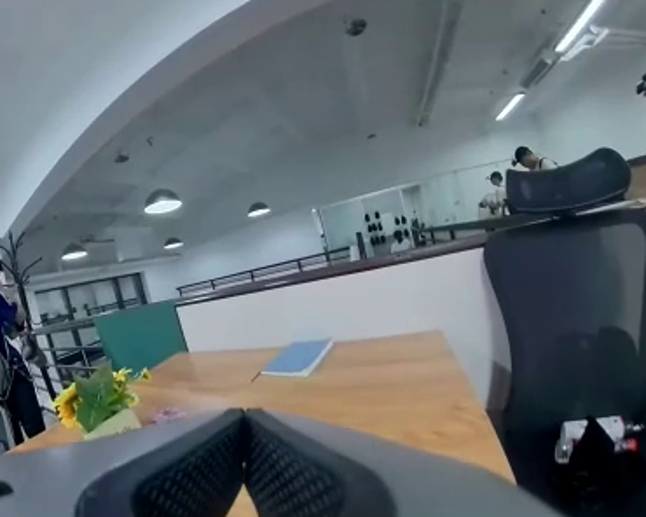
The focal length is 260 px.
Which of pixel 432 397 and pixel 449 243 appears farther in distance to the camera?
pixel 449 243

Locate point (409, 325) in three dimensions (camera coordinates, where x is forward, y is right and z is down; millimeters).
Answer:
(799, 265, 197)

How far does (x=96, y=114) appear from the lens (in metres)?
1.057

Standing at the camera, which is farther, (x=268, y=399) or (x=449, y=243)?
(x=449, y=243)

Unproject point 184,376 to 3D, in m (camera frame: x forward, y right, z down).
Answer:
(0.707, -0.428, 0.382)

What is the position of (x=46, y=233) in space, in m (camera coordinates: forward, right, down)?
(3.241, -5.152, -0.633)

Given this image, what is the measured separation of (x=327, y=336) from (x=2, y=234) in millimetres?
3479

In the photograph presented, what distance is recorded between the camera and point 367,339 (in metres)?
0.809

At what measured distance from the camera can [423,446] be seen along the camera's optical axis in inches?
13.57

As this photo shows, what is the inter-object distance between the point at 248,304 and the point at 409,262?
540 mm

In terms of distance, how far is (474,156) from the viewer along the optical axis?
17.019 ft

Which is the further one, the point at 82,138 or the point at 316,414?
the point at 82,138

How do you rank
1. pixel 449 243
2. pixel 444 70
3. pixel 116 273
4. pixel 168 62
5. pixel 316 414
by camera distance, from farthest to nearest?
pixel 116 273 → pixel 444 70 → pixel 168 62 → pixel 449 243 → pixel 316 414

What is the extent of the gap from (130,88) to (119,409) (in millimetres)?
1476

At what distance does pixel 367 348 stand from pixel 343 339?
113 mm

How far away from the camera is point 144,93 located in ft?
3.512

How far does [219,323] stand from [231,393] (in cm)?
39.6

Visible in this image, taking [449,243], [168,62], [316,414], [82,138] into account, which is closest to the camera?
[316,414]

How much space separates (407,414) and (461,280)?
45.9cm

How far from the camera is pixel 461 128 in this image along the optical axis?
5.190m

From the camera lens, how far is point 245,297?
2.923 feet

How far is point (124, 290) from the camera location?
4221 millimetres

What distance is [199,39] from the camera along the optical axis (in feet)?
3.036
